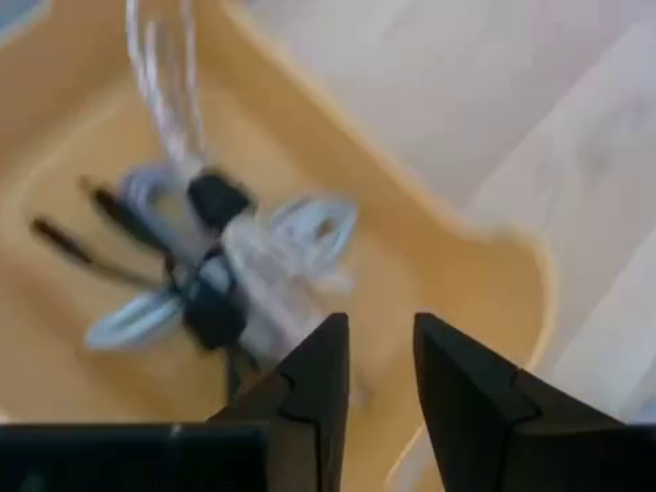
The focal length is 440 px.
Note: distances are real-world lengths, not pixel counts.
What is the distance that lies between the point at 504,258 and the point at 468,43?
0.148 meters

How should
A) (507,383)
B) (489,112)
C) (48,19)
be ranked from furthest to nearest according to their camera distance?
(489,112) → (48,19) → (507,383)

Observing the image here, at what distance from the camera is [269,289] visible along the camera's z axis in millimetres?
192

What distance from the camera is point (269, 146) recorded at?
21.3 centimetres

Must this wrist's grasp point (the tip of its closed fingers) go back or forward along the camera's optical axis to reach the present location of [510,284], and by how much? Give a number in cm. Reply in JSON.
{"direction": "forward", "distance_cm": 5.8}

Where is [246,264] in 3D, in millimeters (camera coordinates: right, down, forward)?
(-34, 8, 188)

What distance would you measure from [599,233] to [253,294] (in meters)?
0.199

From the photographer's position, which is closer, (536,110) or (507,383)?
(507,383)

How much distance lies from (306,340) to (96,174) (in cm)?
14.9

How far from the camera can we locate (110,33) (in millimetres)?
174

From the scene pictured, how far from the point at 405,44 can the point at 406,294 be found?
13.8 centimetres

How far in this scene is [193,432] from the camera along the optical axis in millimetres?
36

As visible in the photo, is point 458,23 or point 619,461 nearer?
point 619,461

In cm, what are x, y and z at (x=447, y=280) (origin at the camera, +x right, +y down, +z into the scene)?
(5.6, 1.6, 20.5)

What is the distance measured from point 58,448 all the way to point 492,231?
0.526ft

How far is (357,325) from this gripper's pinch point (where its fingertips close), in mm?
101

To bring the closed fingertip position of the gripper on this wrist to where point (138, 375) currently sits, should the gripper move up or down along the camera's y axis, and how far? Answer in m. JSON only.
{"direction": "down", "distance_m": 0.033}

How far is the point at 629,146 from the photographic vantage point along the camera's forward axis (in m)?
0.263

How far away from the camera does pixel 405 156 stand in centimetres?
23.3

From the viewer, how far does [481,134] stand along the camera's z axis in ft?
0.800

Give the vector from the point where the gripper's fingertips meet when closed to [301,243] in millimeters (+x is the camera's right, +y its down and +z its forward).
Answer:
(-24, -21, 88)

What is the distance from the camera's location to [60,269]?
0.185 meters

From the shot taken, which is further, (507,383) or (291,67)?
(291,67)

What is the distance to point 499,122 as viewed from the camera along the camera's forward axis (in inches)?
9.74

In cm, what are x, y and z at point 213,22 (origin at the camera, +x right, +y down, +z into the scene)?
(-4.5, -8.8, 17.5)

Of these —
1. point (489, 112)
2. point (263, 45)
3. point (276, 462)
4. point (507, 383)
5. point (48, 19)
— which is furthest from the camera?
point (489, 112)

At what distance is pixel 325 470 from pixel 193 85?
18.1cm
